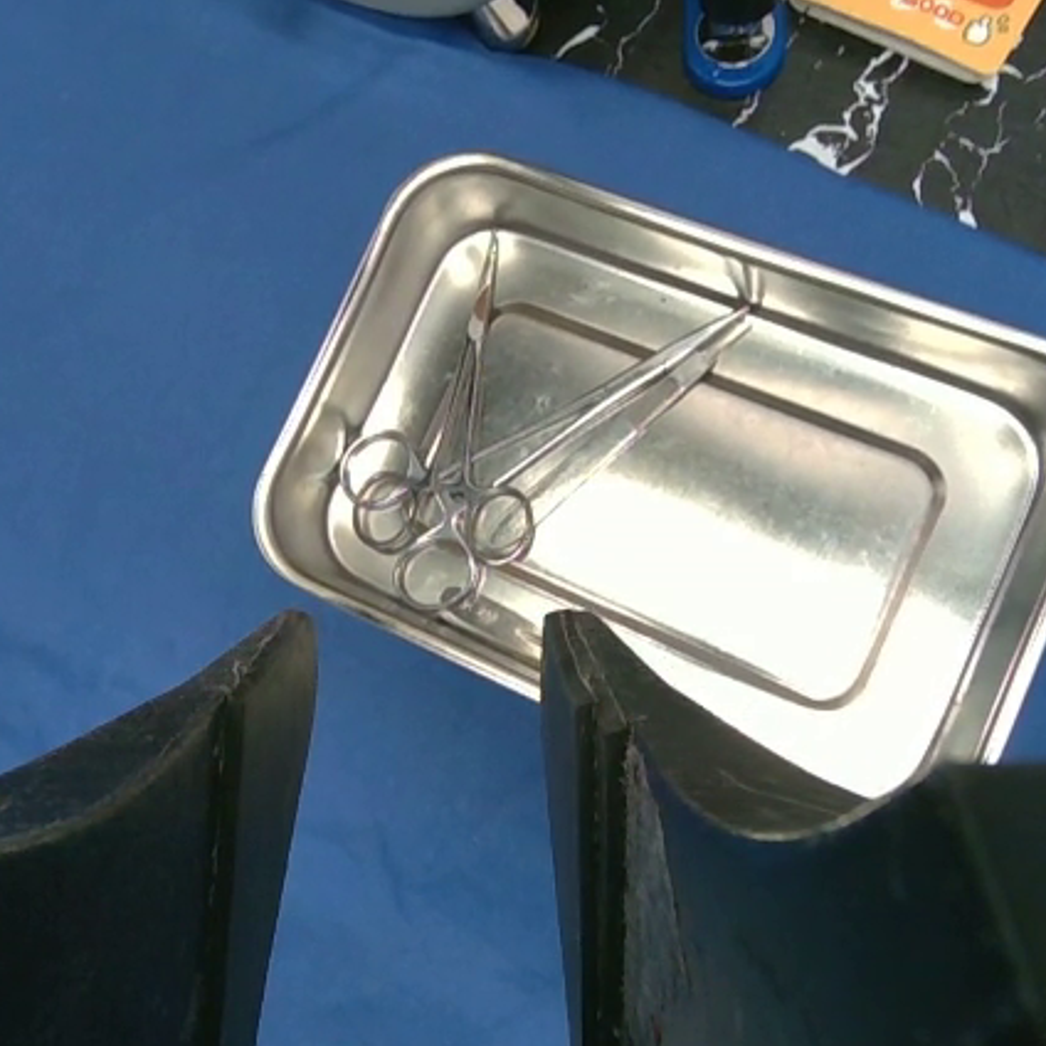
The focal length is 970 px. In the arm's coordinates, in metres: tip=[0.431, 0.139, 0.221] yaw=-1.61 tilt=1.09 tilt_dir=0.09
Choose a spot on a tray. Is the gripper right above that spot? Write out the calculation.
Tray: pixel (835, 546)
Spot straight below the gripper: (572, 673)
Error right in the image ≈ 0.089 m
Error up in the image ≈ 0.042 m
Image right, in the arm's axes = (cos(yaw), sin(yaw)) = (cos(-1.61), sin(-1.61)) = (-0.039, -0.999)
Image up, in the arm's axes = (-sin(yaw), cos(yaw)) = (0.999, -0.039)
Move = error right * image right + error up * image up = 0.089 * (-0.039, -0.999) + 0.042 * (0.999, -0.039) = (0.038, -0.091) m
Target = tip + move = (0.431, 0.139) + (0.038, -0.091) = (0.469, 0.048) m
Distance to move = sqrt(0.038^2 + (-0.091)^2) = 0.099 m
Lined up (within 0.02 m)? 0.099 >= 0.02, so no
